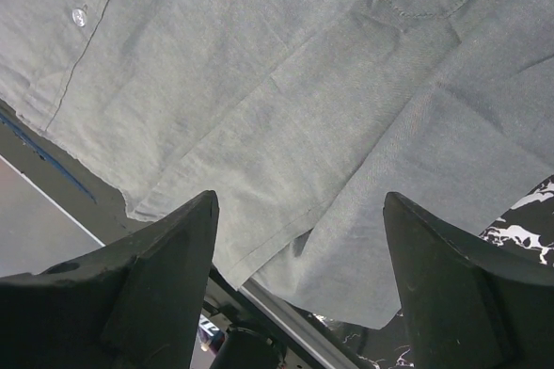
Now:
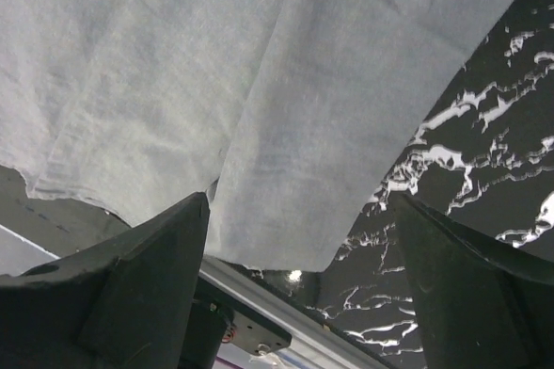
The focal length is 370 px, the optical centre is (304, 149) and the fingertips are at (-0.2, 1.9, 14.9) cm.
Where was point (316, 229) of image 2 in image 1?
[382, 291]
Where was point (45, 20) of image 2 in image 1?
[187, 84]
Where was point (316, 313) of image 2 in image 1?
[367, 364]
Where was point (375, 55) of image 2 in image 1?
[472, 159]
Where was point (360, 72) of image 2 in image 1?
[455, 170]
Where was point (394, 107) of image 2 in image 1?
[478, 200]
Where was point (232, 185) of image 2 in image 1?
[323, 247]
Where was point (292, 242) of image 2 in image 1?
[358, 299]
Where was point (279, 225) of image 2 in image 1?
[350, 283]
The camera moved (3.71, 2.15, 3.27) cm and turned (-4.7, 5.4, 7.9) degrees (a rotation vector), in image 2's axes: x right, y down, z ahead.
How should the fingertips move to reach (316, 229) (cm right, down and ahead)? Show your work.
Same point in image 1: (382, 291)
Lens distortion: small
With the camera's turn undone = (382, 291) rotated by (4.7, -5.4, -7.9) degrees = (361, 246)
Shift in x = 361 − 316 = 45 px
Pixels from centre = 361 − 304 = 57 px
Depth = (focal length × move right − pixels from centre × move ahead) / shift = (370 × 3.71 − 57 × 3.27) / 45 = (1372.7 − 186.39) / 45 = 1186.31 / 45 = 26.4 cm
Right of the camera = (x − centre x) × depth / focal length = (316 − 304) × 26.4 / 370 = 0.9 cm
Down from the camera = (y − centre y) × depth / focal length = (229 − 149) × 26.4 / 370 = 5.7 cm
Offset = (right, down, depth) − fingertips = (0.9, 5.7, 26.4) − (-0.2, 1.9, 14.9) = (1.1, 3.8, 11.5) cm
Between the fingers? no
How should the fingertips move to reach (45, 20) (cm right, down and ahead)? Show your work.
Same point in image 1: (187, 84)
Lens distortion: small
With the camera's turn undone = (187, 84) rotated by (4.7, -5.4, -7.9) degrees = (135, 69)
Shift in x = 135 − 45 = 90 px
Pixels from centre = 135 − 304 = -169 px
Depth = (focal length × move right − pixels from centre × move ahead) / shift = (370 × 3.71 − (-169) × 3.27) / 90 = (1372.7 − (-552.63)) / 90 = 1925.33 / 90 = 21.4 cm
Right of the camera ≈ -15.3 cm
Down from the camera ≈ -7.6 cm
Offset = (right, down, depth) − fingertips = (-15.3, -7.6, 21.4) − (-0.2, 1.9, 14.9) = (-15.1, -9.5, 6.5) cm
Between the fingers? no
